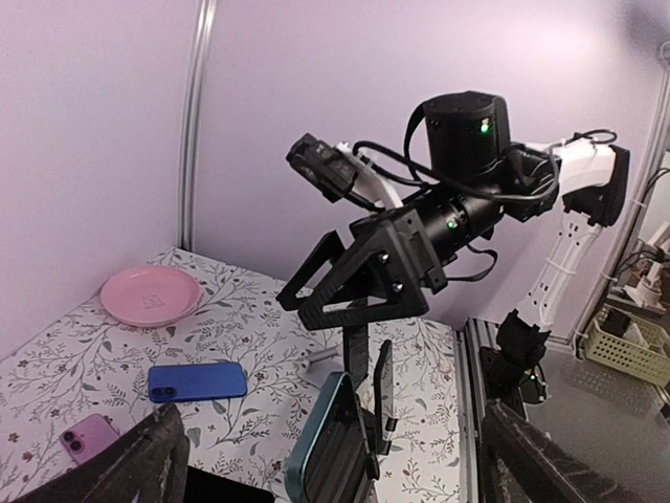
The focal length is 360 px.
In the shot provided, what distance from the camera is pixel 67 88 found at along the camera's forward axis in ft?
1.37

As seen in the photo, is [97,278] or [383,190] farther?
[97,278]

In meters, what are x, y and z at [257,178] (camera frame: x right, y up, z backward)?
(-0.168, 0.153, -0.786)

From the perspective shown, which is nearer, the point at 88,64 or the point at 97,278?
the point at 88,64

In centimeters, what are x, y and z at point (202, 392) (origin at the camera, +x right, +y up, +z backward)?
(-18.4, -20.8, -45.9)

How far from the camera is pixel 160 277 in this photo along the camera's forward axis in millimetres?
690

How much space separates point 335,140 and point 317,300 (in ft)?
1.83

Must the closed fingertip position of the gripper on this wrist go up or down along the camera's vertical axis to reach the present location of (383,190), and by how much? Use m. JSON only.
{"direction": "up", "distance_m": 0.093}

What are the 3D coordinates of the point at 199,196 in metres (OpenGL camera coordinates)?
(-0.328, 0.124, -0.840)

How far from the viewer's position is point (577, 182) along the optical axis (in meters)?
0.35

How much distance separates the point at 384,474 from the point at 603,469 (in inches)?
15.25

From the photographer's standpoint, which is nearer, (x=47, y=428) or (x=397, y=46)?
(x=47, y=428)

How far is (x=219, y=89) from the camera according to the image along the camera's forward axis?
73.0 centimetres

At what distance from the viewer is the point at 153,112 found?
2.109 feet

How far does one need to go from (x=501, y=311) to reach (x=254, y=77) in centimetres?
77.3

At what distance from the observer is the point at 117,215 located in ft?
2.06

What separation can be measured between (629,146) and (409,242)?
69.8 centimetres

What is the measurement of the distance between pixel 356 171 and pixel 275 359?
408mm

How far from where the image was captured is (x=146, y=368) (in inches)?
18.88

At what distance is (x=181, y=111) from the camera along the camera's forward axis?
0.74 m

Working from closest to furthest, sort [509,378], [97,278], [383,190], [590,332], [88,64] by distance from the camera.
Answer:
[383,190] < [88,64] < [509,378] < [97,278] < [590,332]

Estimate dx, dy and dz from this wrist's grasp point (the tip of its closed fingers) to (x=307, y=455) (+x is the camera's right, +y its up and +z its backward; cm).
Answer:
(-0.9, -2.6, -2.4)

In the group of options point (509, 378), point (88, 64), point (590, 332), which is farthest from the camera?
point (590, 332)

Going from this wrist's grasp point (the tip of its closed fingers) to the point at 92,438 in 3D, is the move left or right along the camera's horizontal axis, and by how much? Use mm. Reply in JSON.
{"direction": "left", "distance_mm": 300}

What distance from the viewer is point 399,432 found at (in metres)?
0.47

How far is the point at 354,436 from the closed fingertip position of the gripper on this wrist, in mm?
87

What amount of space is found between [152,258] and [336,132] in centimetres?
51.2
